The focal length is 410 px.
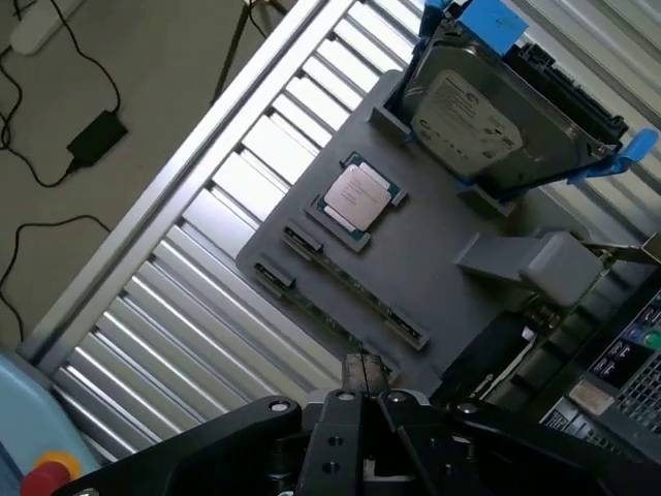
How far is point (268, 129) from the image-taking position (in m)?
0.338

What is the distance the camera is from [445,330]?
33.5 cm

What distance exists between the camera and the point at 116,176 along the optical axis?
48.51 inches

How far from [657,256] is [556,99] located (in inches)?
4.17

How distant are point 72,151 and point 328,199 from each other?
1.217 metres

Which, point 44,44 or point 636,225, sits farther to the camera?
point 44,44

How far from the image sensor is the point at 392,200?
0.321m

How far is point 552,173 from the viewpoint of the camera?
22.4cm

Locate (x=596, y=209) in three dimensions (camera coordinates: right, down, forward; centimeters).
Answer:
(22.4, -3.6, 33.8)

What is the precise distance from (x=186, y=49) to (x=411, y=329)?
1.200 meters

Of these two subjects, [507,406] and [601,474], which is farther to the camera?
[507,406]

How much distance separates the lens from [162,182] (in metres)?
0.339

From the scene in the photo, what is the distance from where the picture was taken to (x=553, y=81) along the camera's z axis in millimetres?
181

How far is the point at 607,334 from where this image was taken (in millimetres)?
324

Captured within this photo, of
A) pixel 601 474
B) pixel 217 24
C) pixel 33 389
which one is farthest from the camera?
pixel 217 24

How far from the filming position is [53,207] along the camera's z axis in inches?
49.02

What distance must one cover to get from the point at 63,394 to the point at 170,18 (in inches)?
47.03

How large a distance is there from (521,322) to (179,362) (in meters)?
0.274

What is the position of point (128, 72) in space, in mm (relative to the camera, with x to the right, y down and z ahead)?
(-600, -537, 1201)

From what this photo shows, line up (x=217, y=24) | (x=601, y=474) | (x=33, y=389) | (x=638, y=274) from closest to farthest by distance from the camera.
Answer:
(x=601, y=474) < (x=33, y=389) < (x=638, y=274) < (x=217, y=24)

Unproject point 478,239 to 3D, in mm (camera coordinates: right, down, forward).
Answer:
(122, -11, 331)

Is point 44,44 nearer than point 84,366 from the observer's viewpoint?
No

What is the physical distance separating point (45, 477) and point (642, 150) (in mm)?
415
